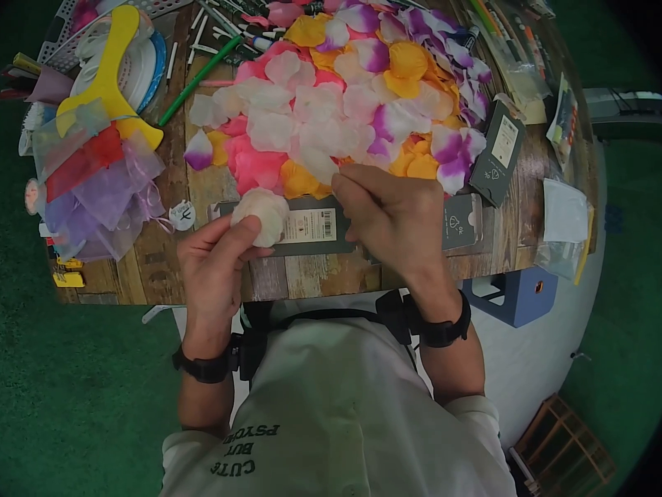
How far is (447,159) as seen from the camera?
0.269 metres

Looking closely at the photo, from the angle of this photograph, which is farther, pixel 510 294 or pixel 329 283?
pixel 510 294

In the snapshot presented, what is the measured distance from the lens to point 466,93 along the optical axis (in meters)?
0.224

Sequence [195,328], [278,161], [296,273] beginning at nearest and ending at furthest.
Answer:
[195,328]
[278,161]
[296,273]

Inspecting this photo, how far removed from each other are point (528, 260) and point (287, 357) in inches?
15.94

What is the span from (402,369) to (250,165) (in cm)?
29.9

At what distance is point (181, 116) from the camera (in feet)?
0.813

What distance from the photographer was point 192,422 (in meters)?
0.230

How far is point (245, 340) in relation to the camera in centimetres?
24.6

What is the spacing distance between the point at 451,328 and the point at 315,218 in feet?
0.594

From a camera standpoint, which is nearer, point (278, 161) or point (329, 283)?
point (278, 161)

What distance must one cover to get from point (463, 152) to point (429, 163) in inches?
2.03

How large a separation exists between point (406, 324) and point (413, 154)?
0.613ft

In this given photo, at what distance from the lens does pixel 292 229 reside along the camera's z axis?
27.4 cm

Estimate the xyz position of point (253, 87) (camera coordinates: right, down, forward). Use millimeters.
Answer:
(-75, -168, 216)

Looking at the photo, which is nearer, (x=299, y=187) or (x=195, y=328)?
(x=195, y=328)

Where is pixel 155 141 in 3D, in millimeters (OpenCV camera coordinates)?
(-212, -136, 239)

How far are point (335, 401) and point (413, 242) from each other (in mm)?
158

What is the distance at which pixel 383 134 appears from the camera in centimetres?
24.3

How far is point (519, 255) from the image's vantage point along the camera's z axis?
0.331 m

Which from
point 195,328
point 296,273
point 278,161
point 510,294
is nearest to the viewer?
point 195,328

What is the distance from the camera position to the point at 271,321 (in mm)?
399

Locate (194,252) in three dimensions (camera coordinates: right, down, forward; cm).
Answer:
(-11.9, 0.3, 20.0)
